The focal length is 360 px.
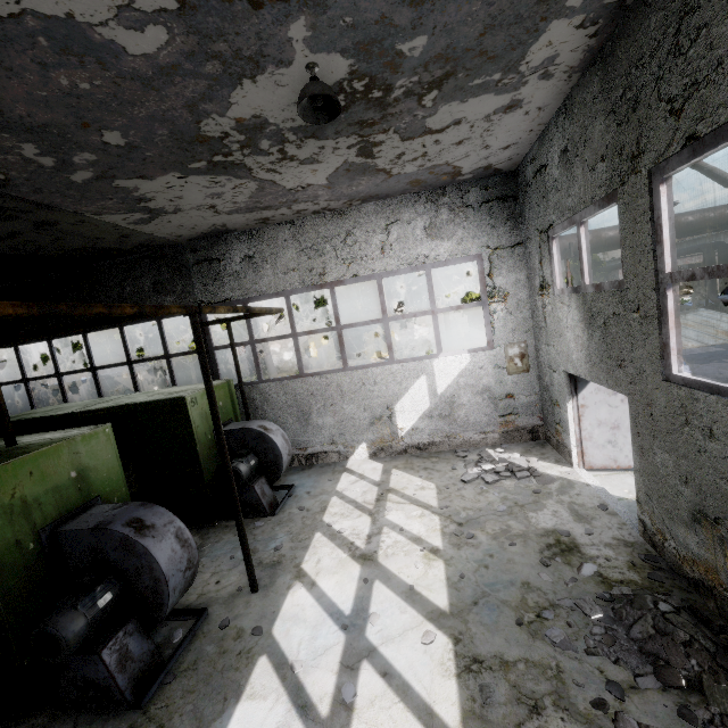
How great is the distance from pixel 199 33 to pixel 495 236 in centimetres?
748

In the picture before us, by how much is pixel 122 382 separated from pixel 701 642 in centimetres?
2167

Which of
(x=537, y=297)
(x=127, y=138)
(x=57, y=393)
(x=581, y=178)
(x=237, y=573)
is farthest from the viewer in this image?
(x=57, y=393)

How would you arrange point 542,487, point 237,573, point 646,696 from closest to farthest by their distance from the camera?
point 646,696
point 237,573
point 542,487

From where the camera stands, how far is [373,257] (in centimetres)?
966

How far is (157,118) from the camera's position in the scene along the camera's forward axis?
15.3 feet

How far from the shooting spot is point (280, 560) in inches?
256

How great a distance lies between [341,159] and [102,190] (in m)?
4.22

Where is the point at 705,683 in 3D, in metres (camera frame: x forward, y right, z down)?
(3.41, 3.20, 2.99)

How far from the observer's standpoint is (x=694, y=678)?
136 inches

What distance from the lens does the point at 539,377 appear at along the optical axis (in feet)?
30.8

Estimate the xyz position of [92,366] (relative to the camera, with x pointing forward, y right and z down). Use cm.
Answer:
(1141, -851, 9)

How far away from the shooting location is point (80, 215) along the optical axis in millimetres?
7227

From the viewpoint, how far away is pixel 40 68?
11.8 ft

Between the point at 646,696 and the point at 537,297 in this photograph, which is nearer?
the point at 646,696

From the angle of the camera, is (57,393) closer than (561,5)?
No

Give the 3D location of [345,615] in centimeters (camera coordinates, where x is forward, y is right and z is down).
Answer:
(502, -26, 347)

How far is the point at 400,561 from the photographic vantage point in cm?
593

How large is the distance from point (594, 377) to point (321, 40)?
626cm

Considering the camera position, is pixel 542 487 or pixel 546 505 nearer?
pixel 546 505

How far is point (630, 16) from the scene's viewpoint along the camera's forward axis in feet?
13.5

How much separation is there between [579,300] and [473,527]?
14.6ft

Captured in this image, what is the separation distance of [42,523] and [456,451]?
8376 millimetres
